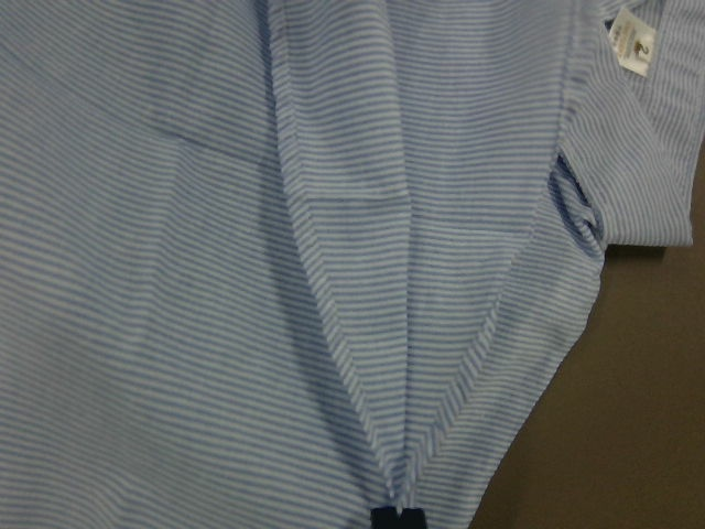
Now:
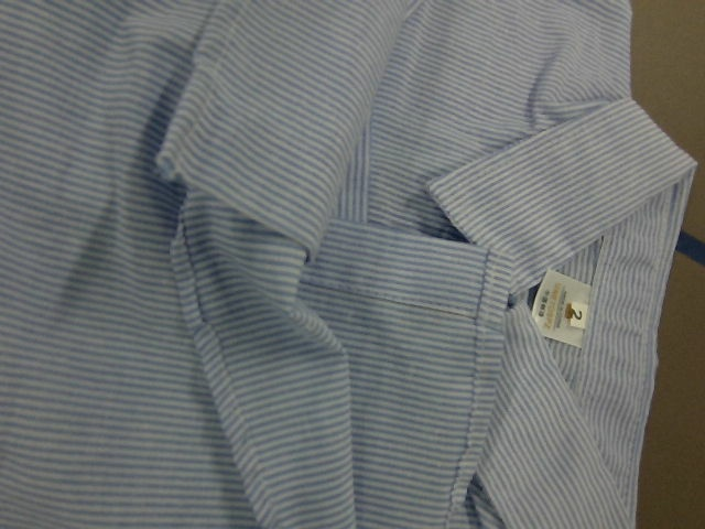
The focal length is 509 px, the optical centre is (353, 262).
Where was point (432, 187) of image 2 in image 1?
out of view
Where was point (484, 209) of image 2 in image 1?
out of view
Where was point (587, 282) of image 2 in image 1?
[654, 27]
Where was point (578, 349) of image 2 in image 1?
[644, 78]
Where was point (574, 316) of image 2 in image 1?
[642, 50]
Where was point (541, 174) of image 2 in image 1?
out of view
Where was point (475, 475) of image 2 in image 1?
[560, 149]
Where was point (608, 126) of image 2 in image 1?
out of view
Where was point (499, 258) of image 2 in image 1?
out of view
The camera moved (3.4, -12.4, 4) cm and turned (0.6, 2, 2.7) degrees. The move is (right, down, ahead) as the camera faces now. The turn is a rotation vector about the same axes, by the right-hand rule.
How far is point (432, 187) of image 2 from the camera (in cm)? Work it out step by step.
Same point in image 1: out of view, so can't triangulate
Estimated depth ~ 18.6 cm
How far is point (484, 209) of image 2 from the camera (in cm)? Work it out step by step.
Same point in image 1: out of view, so can't triangulate
Estimated depth ~ 19.3 cm
